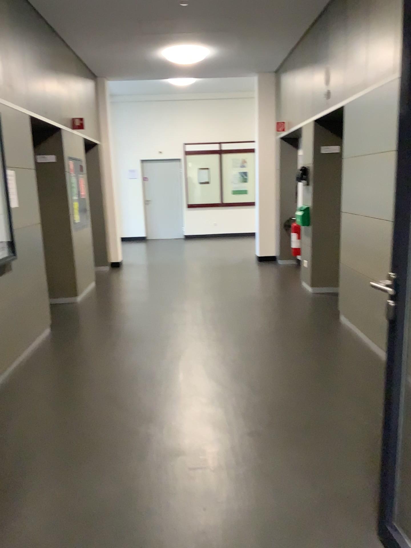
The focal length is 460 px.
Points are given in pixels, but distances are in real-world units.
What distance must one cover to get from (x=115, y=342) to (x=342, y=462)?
2.41m

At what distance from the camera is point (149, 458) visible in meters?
2.40

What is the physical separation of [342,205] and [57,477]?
134 inches

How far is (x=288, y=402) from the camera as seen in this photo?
296 centimetres

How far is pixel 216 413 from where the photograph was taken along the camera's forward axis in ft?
9.35

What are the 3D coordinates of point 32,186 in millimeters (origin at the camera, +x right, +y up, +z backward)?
(-1560, 771, -4082)

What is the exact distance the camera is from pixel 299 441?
8.27ft

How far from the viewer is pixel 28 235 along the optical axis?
4.04 metres

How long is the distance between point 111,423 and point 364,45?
3.45 metres

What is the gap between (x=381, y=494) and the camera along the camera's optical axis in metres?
1.77

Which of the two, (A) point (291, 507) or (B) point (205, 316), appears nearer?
(A) point (291, 507)

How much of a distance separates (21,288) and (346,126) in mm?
3221

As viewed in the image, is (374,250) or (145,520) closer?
(145,520)

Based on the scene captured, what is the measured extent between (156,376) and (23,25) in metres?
3.19

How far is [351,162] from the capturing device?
4160 millimetres

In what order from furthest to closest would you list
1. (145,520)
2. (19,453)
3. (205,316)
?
(205,316)
(19,453)
(145,520)

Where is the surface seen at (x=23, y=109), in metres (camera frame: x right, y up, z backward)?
(-1.67, 1.49, -4.16)

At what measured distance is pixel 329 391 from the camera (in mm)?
3086

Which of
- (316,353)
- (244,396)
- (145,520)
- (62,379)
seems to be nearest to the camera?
(145,520)

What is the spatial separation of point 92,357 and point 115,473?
1646 millimetres

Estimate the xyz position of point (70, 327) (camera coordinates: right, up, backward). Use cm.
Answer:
(-137, -56, -461)

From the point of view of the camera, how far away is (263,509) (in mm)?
2002

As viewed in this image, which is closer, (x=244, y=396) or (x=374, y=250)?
(x=244, y=396)
